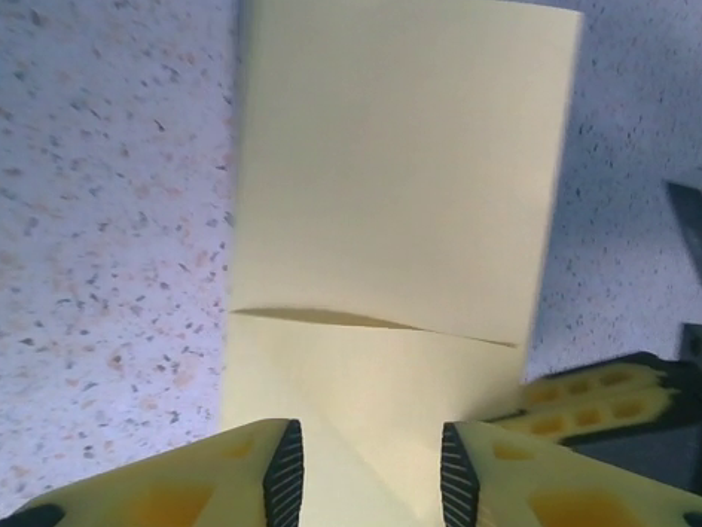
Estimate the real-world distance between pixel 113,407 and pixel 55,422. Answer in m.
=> 0.015 metres
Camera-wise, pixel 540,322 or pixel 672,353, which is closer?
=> pixel 540,322
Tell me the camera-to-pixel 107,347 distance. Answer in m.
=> 0.161 metres
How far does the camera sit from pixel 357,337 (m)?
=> 0.183 metres
